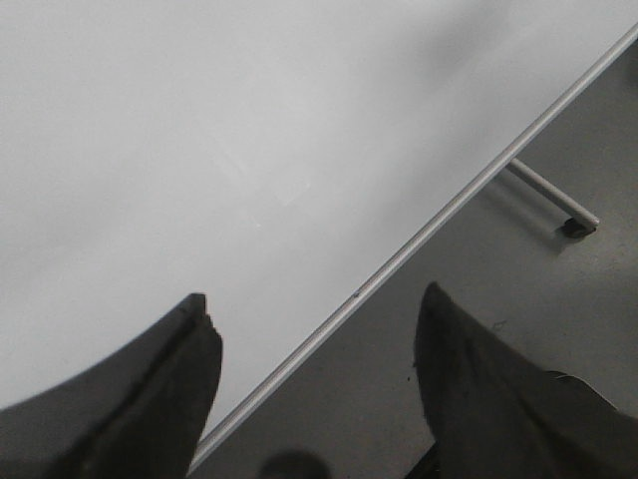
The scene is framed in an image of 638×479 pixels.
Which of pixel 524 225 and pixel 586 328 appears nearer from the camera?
pixel 586 328

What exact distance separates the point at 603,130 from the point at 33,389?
1.475m

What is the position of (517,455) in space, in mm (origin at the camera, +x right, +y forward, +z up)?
(30, 73, -35)

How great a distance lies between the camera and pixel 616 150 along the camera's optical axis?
1.337 meters

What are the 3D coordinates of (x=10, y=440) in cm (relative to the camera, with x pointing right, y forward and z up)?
(-4.0, 6.4, -2.9)

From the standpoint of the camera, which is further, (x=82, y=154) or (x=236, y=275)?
(x=236, y=275)

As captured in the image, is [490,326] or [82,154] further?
[490,326]

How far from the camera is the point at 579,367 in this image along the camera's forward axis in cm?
109.4

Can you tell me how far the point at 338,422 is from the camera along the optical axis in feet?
3.527

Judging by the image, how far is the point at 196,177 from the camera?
1.074ft

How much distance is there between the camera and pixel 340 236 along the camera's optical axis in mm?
422

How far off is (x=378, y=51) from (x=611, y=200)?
1145mm

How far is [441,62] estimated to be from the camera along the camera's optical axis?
41.8 cm

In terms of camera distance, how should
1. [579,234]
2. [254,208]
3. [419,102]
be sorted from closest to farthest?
[254,208]
[419,102]
[579,234]

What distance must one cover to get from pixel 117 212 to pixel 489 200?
1138 mm

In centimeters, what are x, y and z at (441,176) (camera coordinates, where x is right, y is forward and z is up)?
(11.7, 47.0, 4.0)

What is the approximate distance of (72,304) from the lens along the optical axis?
30.6 cm

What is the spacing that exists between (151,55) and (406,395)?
0.985 m

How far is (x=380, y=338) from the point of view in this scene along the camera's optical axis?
3.758 ft

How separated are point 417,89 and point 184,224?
0.729ft

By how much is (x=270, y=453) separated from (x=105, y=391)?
3.595 ft

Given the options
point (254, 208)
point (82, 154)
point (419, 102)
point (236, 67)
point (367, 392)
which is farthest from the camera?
point (367, 392)

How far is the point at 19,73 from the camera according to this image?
0.252 m
